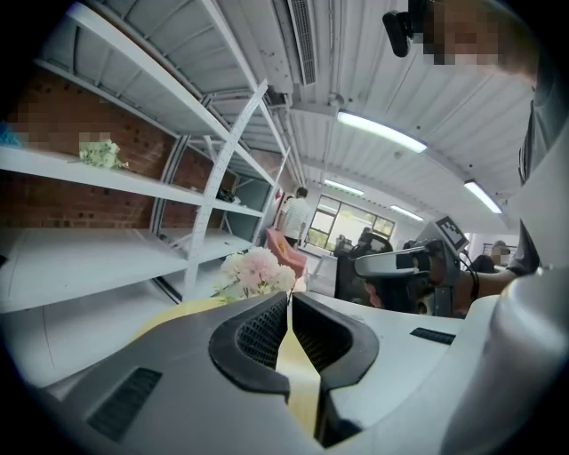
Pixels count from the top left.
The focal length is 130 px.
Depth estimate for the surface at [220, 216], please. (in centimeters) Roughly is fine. Approximately 183 cm.
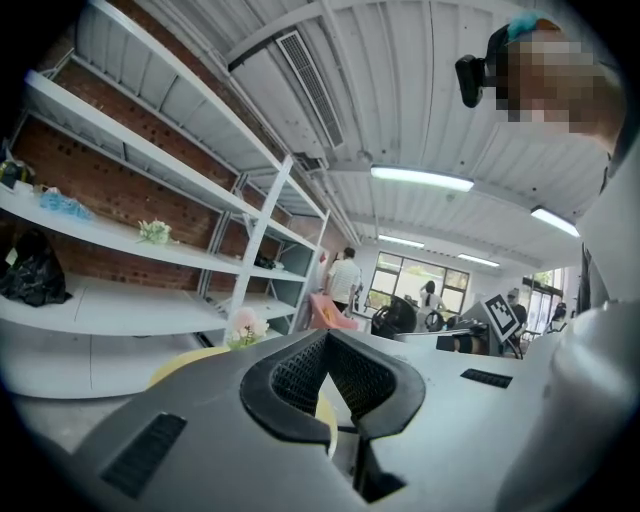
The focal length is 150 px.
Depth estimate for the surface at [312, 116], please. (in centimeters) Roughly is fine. Approximately 126 cm.
